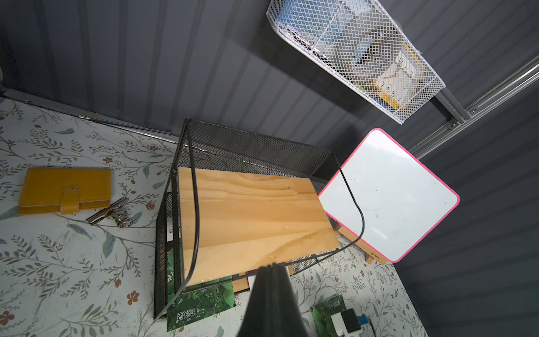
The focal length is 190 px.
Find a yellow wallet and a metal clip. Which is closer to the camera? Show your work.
Yellow wallet: at (66, 191), depth ≈ 31.2 cm
Metal clip: at (115, 212), depth ≈ 34.6 cm
Comparison: 31.2 < 34.6
Answer: yellow wallet
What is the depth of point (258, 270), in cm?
9.0
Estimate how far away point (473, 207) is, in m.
0.617
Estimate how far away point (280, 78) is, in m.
0.472
